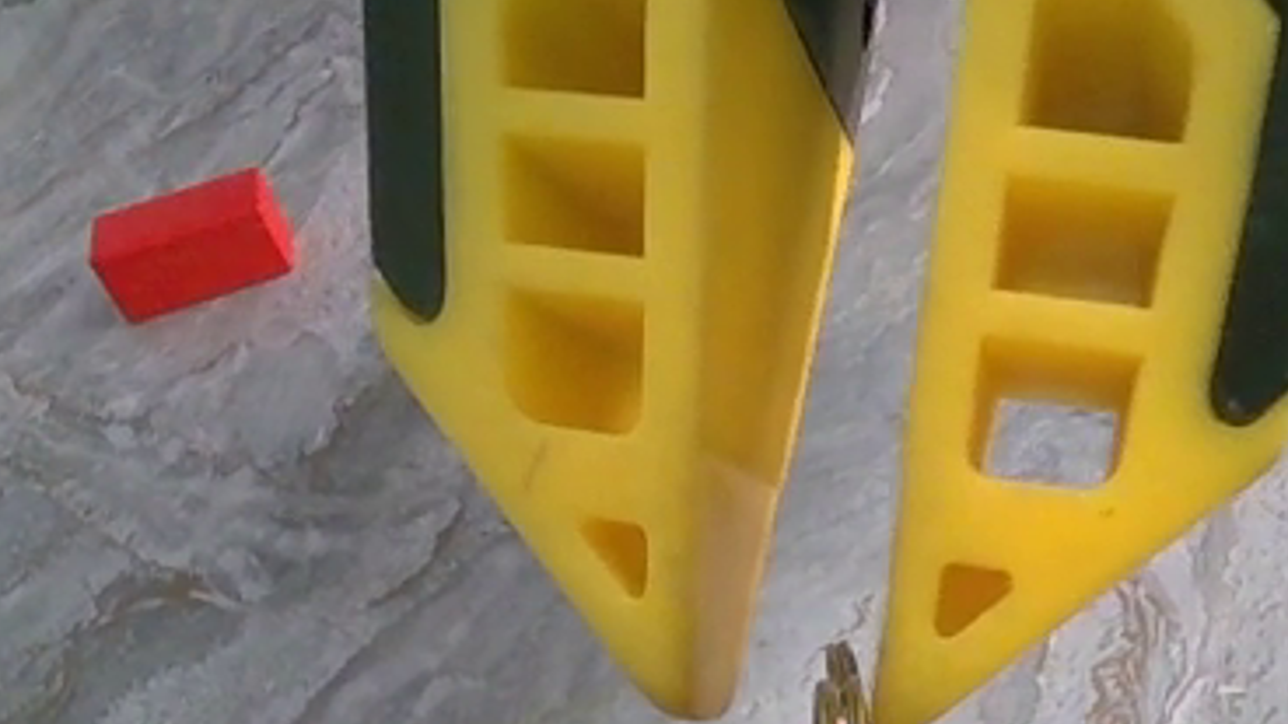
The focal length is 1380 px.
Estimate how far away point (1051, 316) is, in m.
0.090
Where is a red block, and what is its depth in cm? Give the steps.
Pixel: (169, 253)
Edge pixels: (99, 276), (282, 215)
Span in pixels = sqrt((282 - 99)^2 + (276 - 215)^2) = 193 px
True span ≈ 6.4 cm
Depth = focal length * true span / span in pixels = 1380 * 6.4 / 193 = 45.8 cm
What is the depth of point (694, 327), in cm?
9.6
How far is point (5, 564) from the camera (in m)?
0.405
